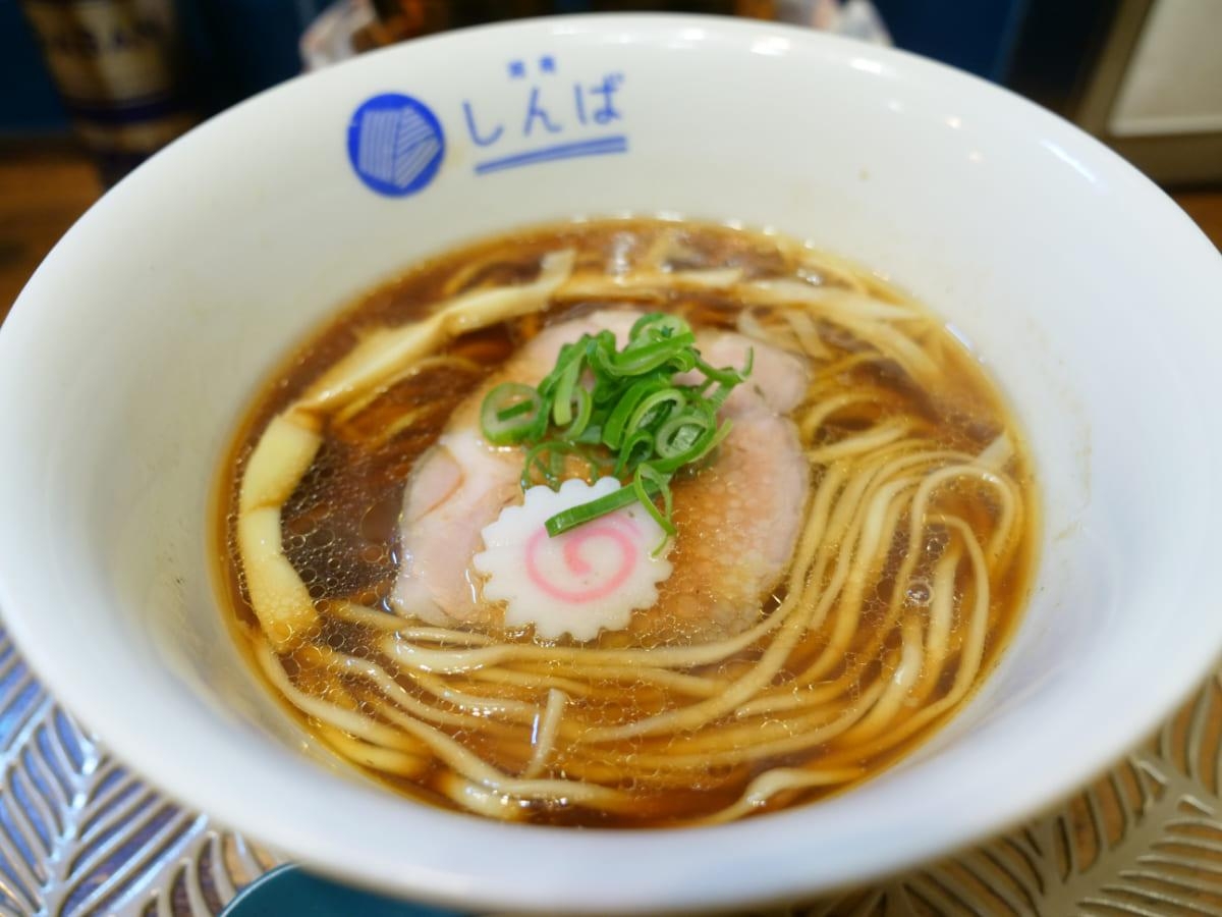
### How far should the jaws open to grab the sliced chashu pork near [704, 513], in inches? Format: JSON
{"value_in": 3.1}

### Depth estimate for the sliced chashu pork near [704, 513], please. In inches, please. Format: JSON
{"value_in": 10.3}

